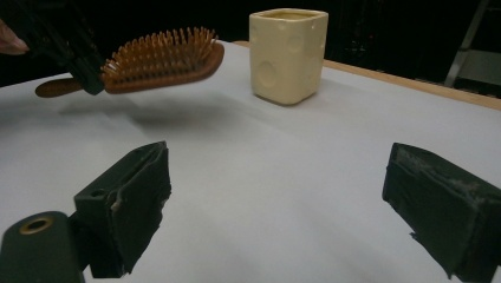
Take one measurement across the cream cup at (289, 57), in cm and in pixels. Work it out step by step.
Real size ≈ 9.6 cm
Edge pixels: (249, 57), (323, 57)
Apparent size = 323 - 249 = 74 px
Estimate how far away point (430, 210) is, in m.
0.07
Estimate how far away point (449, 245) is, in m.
0.07
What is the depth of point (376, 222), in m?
0.19
